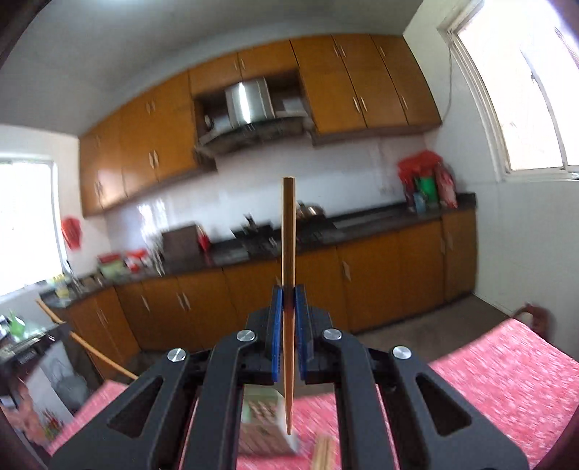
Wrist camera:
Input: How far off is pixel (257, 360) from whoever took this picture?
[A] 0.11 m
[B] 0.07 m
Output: B
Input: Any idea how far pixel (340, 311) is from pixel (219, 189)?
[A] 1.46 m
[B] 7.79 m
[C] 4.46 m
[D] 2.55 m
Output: A
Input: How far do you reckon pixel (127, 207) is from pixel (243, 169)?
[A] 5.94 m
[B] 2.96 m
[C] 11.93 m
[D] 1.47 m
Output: D
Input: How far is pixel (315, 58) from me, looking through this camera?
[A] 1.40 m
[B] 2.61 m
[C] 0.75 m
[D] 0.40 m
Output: A
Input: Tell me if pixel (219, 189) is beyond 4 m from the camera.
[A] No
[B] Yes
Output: A
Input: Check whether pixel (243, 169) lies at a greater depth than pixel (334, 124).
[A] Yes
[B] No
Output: A
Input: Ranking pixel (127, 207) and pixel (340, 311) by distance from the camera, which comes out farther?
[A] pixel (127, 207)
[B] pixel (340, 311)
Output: A
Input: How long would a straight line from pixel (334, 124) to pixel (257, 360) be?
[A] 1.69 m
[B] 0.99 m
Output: A
